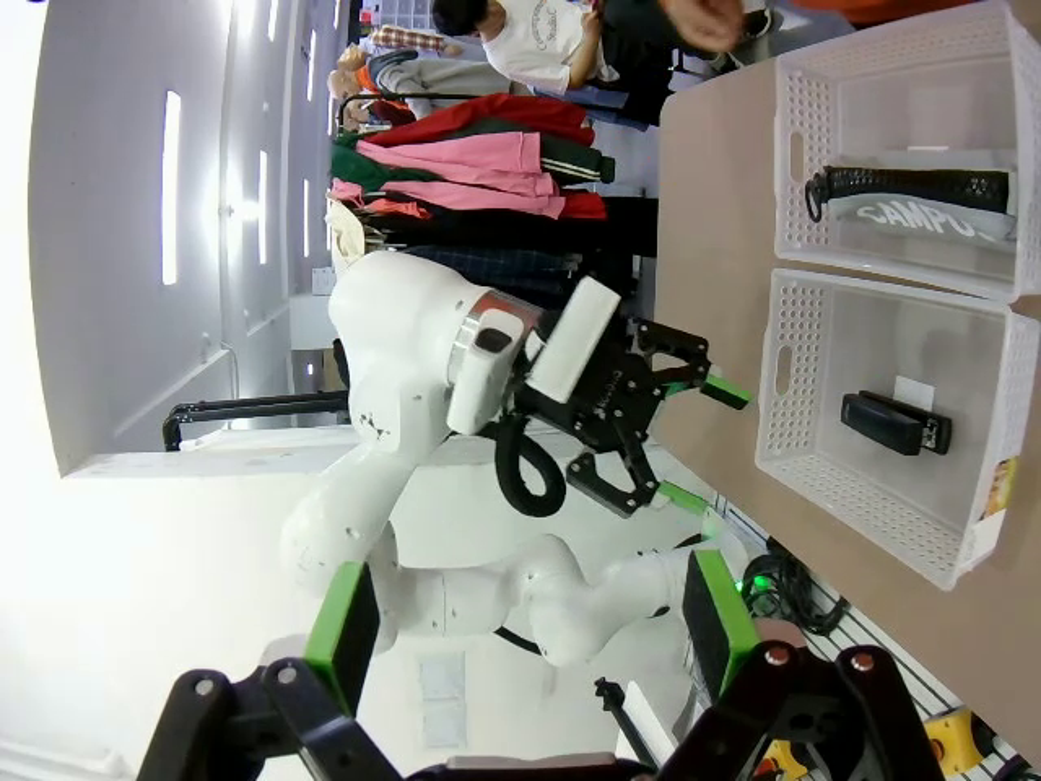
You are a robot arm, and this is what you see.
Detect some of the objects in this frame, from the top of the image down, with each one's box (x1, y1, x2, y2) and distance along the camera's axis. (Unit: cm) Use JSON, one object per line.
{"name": "white plastic basket", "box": [774, 2, 1041, 301], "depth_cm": 33.1}
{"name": "red garment", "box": [366, 94, 594, 146], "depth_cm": 166.5}
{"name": "red garment", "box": [369, 101, 416, 127], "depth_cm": 244.5}
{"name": "pink garment", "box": [356, 132, 558, 197], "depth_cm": 167.8}
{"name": "gray pencil pouch", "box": [805, 166, 1017, 252], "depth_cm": 29.8}
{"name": "pink garment", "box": [330, 177, 363, 207], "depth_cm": 179.0}
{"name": "pink garment", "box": [384, 181, 566, 218], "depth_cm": 175.4}
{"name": "red garment", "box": [560, 190, 607, 220], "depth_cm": 185.4}
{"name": "pink garment", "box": [366, 199, 431, 220], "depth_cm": 177.1}
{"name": "white plastic basket", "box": [756, 270, 1041, 589], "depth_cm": 57.1}
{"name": "black clothes rack", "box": [163, 390, 348, 452], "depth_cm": 211.0}

